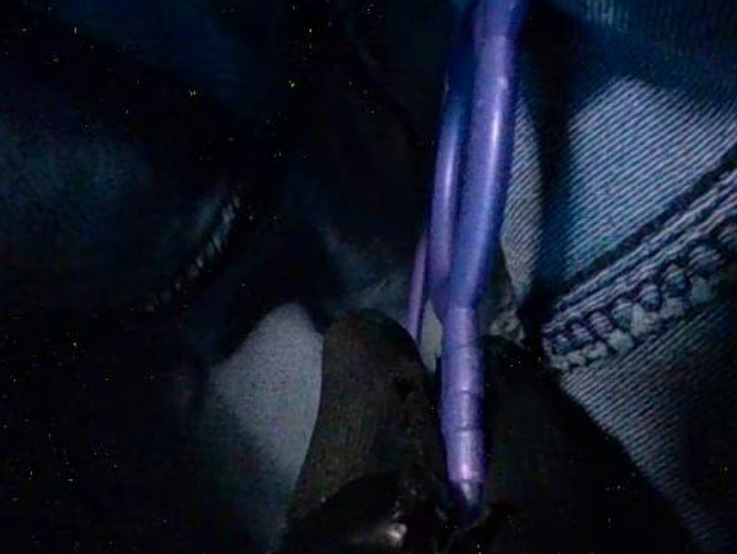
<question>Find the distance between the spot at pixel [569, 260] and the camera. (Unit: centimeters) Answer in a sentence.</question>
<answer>The z-distance from the camera to the spot at pixel [569, 260] is 9.4 centimeters.</answer>
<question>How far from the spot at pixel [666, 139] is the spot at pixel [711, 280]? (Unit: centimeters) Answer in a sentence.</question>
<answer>The Euclidean distance from the spot at pixel [711, 280] to the spot at pixel [666, 139] measures 1.9 centimeters.</answer>
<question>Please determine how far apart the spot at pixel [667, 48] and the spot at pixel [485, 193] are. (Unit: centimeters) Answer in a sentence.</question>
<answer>A straight line from the spot at pixel [667, 48] to the spot at pixel [485, 193] would be 2.8 centimeters long.</answer>
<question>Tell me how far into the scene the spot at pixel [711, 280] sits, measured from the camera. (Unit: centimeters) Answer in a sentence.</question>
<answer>In camera coordinates, the spot at pixel [711, 280] has a depth of 7.6 centimeters.</answer>
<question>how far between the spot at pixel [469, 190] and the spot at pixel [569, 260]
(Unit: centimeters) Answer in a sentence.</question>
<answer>The direct distance between the spot at pixel [469, 190] and the spot at pixel [569, 260] works out to 2.5 centimeters.</answer>
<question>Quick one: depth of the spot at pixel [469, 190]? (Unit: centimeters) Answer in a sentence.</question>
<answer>The z-distance from the camera to the spot at pixel [469, 190] is 7.8 centimeters.</answer>
